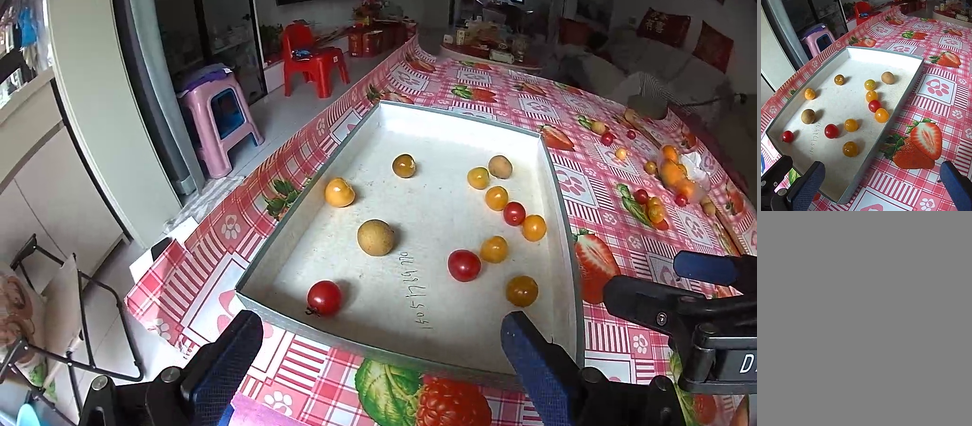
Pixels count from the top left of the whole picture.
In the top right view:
Let me know the depth of the yellow-orange tomato at (850, 149). Give it in centimetres. Leave out the unit.
17.7
Looking at this photo, what's the depth of the point at (960, 205)? Give it in centimetres. Leave out the unit.
5.1
i need the depth for the point at (912, 90)
Give it in centimetres. Leave out the unit.
24.4
